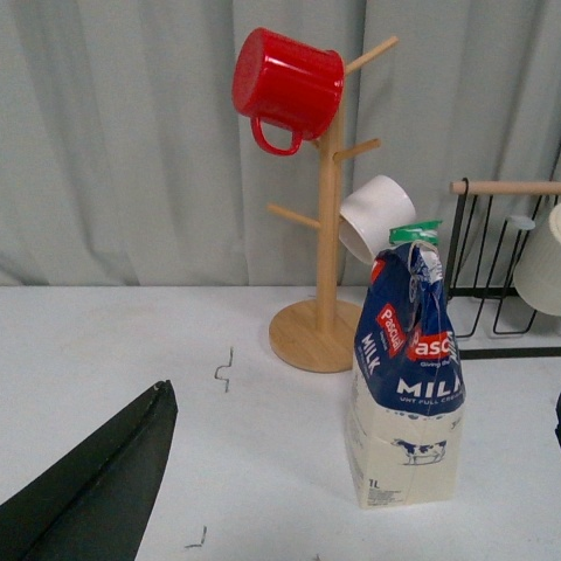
Input: How far must the end effector move forward until its tips are level with the cup located at column 288, row 82? Answer in millimeters.
Output: 305
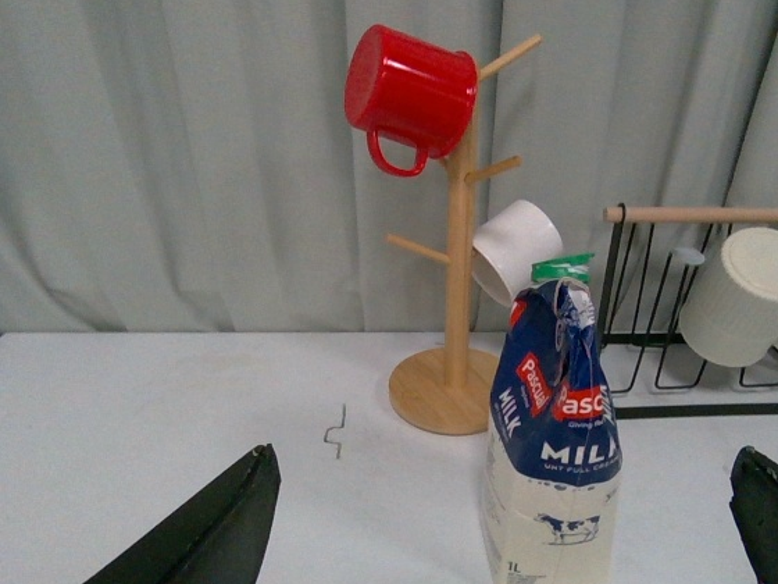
Input: How far must the end effector move forward until its tips are level with the cup located at column 411, row 89? Answer in millimeters.
Output: 305
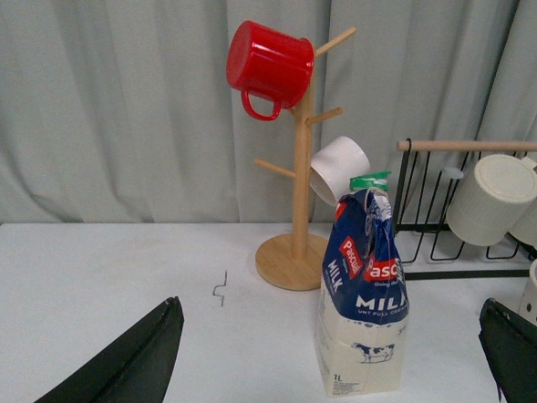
Input: How far must the end effector move forward until its tips are level with the cup located at column 270, row 63? Answer in millimeters.
Output: 305
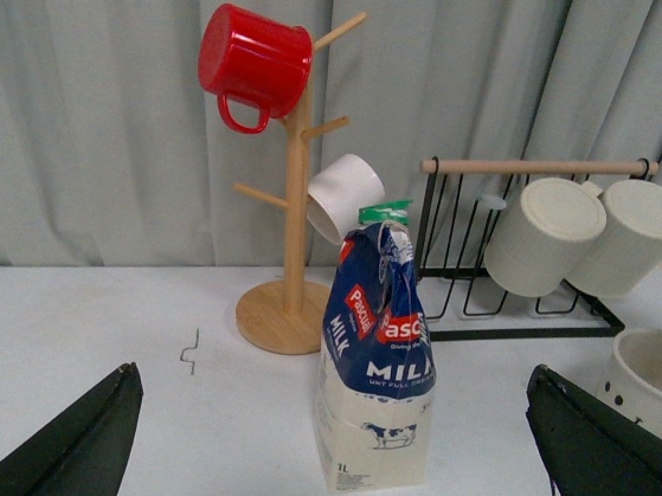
Input: How far must the end effector move forward until its tips are level with the cup located at column 255, row 59? Answer in millimeters.
Output: 304
